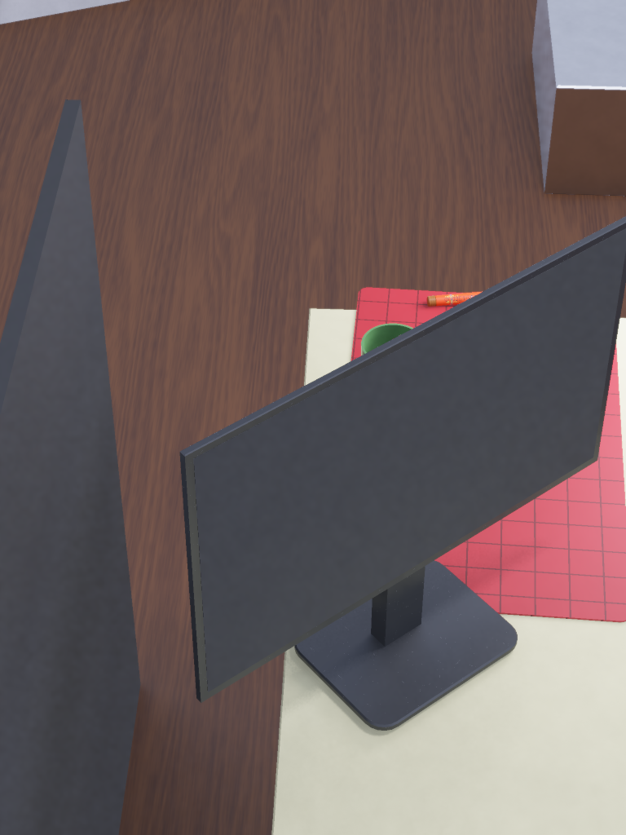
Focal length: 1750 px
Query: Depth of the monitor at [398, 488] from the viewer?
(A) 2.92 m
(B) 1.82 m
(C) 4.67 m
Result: (B)
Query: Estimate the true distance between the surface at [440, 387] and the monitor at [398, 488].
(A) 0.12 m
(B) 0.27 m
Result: (A)
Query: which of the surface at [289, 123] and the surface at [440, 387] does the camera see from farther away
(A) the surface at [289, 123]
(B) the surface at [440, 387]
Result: (A)
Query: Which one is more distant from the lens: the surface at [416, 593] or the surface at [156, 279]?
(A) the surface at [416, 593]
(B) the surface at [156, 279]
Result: (B)
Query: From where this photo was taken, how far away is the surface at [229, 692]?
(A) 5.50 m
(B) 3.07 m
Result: (B)
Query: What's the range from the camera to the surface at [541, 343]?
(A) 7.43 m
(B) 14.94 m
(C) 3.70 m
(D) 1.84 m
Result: (D)
